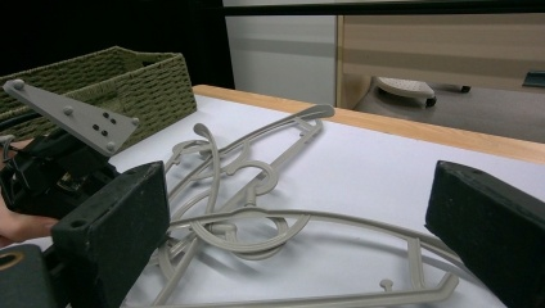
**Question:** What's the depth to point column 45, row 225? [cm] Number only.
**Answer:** 21.5

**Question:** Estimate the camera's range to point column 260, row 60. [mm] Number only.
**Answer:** 1723

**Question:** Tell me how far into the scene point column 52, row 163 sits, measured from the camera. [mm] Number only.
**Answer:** 219

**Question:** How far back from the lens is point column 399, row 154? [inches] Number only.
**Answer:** 15.6

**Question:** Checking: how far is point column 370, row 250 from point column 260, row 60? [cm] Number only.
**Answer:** 160.6

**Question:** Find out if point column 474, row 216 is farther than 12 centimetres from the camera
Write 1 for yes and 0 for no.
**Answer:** 0

